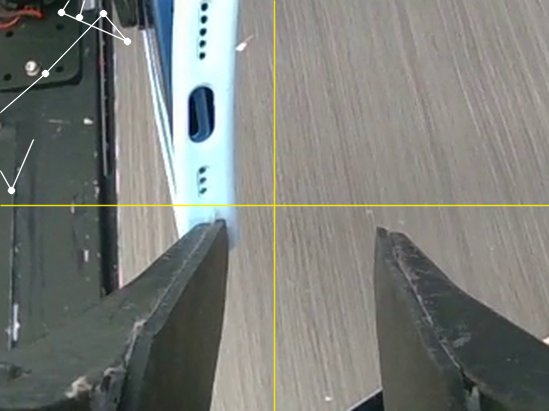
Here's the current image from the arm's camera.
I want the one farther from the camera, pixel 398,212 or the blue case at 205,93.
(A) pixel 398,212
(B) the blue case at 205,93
(A)
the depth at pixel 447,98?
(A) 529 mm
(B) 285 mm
(A)
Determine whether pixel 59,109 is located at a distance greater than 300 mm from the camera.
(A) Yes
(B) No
(A)
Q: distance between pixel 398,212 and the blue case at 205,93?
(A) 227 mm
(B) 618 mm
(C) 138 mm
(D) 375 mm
(D)
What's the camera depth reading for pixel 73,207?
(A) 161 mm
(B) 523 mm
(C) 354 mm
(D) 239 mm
(B)
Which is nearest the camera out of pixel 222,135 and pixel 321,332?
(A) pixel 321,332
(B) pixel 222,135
(B)
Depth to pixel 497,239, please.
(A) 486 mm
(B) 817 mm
(A)
